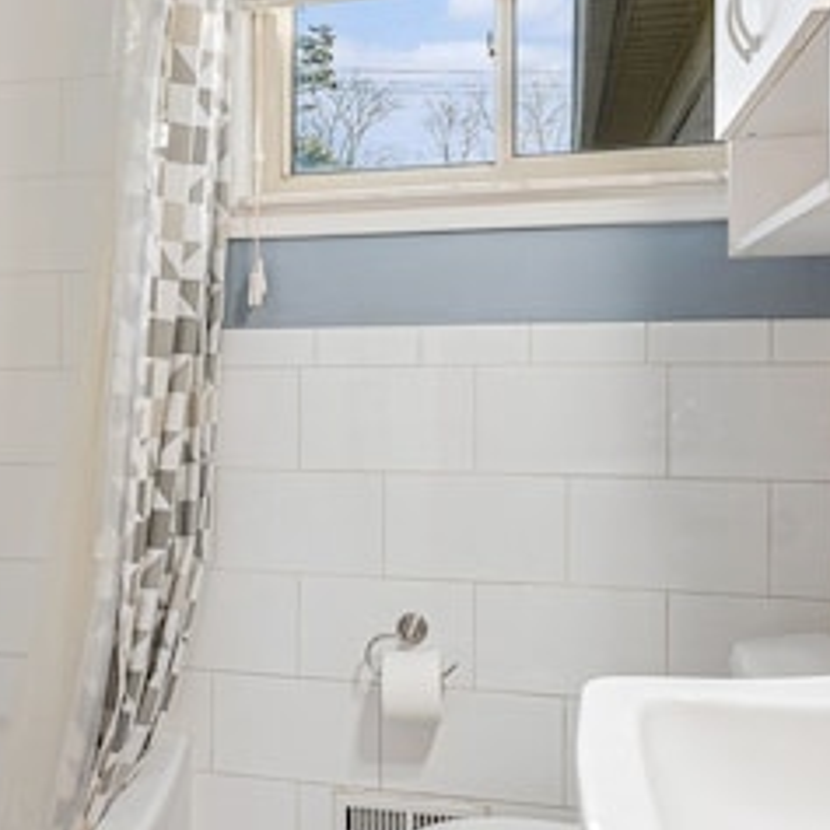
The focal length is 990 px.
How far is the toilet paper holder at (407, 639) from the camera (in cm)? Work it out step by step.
Opposite edges: (360, 664), (460, 664)
Physical size ≈ 18.8 cm
Apparent size = 460 − 360 = 100 px
Depth = focal length × physical size ÷ apparent size = 990 × 18.8 ÷ 100 = 186.1 cm
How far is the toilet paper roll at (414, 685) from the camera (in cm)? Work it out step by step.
Opposite edges: (414, 647), (414, 723)
Physical size ≈ 13.5 cm
Apparent size = 723 − 647 = 76 px
Depth = focal length × physical size ÷ apparent size = 990 × 13.5 ÷ 76 = 175.9 cm
